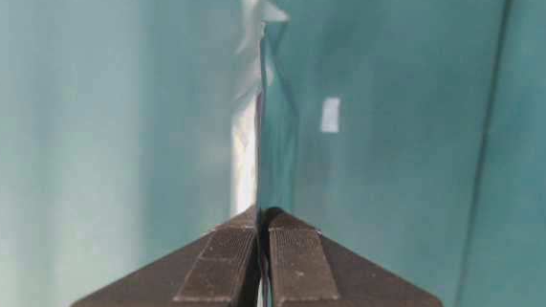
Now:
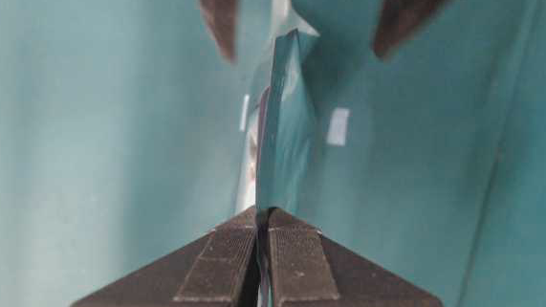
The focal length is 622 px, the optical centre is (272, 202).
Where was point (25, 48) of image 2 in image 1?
[41, 63]
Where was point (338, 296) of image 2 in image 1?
on the gripper
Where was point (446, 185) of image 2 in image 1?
[437, 167]
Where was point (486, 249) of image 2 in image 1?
[482, 227]
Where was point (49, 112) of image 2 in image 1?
[66, 120]
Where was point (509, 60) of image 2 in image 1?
[488, 46]
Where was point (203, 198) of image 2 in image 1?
[209, 191]
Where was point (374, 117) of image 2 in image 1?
[364, 107]
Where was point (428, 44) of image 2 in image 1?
[410, 36]
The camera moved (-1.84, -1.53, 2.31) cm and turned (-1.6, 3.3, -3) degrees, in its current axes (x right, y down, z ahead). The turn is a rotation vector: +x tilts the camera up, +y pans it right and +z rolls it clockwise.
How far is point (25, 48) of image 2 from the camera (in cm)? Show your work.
Same point in image 1: (41, 63)
Lens distortion: small
Without the rotation = (41, 63) rotated by (1.6, -3.3, 3) degrees = (6, 28)
Parallax in y = 28 - 48 = -20 px
Pixels from centre = 28 - 202 = -174 px
Depth = (focal length · move down - pixels from centre · move ahead) / parallax = (622 · (-1.53) - (-174) · 2.31) / (-20) = (-951.66 - (-401.94)) / (-20) = -549.72 / (-20) = 27.5 cm
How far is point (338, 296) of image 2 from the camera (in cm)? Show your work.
Same point in image 1: it moves with the camera, so can't triangulate
Depth by eye ≈ 9.3 cm
